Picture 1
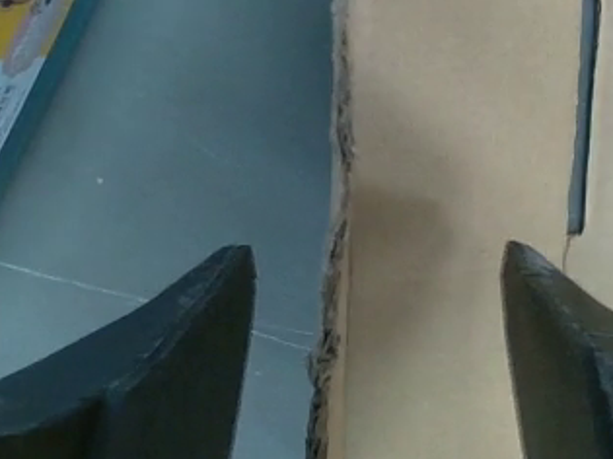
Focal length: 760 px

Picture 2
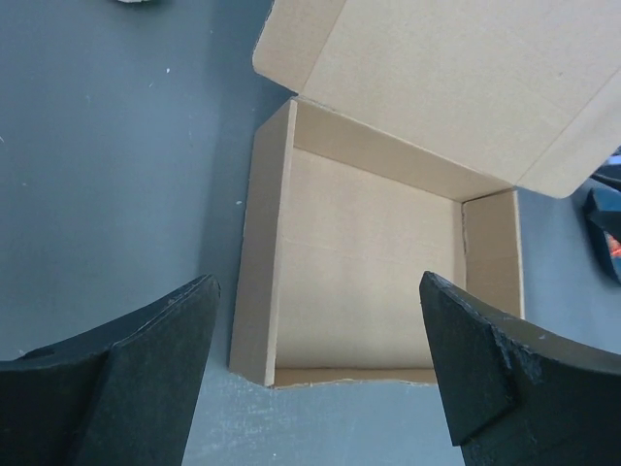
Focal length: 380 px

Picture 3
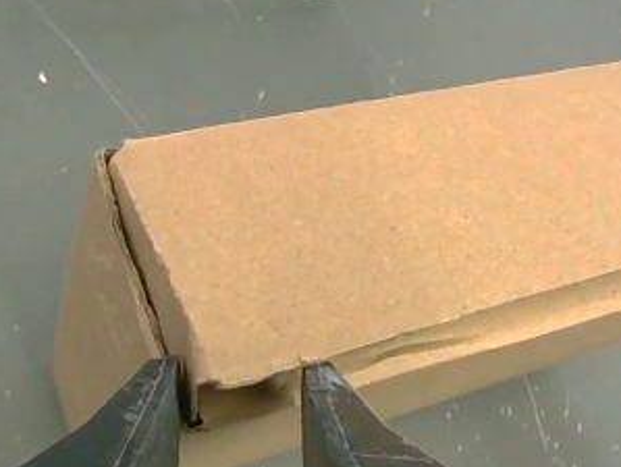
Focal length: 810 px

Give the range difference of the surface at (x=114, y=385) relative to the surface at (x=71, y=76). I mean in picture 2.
-6.3 in.
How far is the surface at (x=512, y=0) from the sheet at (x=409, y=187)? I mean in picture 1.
1.9 in.
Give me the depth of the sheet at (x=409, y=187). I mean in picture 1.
6.7 in.
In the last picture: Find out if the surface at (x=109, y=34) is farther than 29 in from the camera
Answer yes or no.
No.
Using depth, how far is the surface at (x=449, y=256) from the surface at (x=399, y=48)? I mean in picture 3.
13.3 in.
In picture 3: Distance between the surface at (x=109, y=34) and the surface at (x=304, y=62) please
4.3 in.
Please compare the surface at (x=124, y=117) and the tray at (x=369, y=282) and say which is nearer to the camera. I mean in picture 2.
The surface at (x=124, y=117).
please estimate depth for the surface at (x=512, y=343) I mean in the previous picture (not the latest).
3.1 in.
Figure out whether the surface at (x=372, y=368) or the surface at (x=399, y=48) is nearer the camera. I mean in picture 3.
The surface at (x=372, y=368).
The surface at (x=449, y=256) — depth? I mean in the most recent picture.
6.8 in.
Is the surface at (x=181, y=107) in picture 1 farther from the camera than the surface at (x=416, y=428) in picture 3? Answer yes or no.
No.
